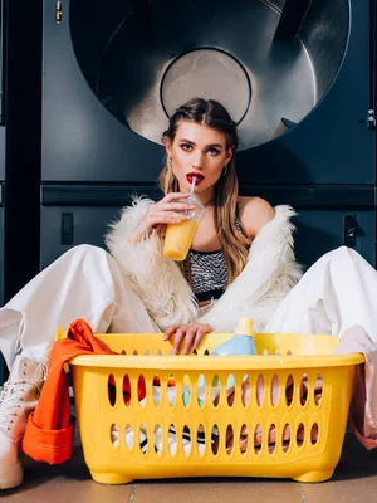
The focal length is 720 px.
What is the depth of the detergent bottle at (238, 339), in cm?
123.7
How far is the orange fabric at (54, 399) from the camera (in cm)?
107.7
